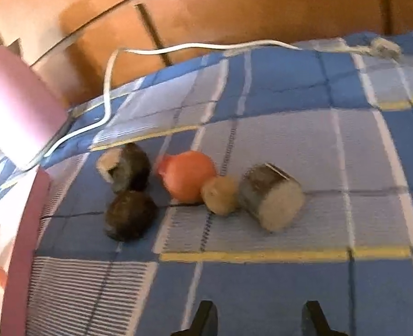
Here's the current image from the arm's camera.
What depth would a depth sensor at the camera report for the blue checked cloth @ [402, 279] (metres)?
Depth: 0.111 m.
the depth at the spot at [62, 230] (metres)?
0.263 m from the camera.
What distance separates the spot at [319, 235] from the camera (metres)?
Somewhere near 0.153 m.
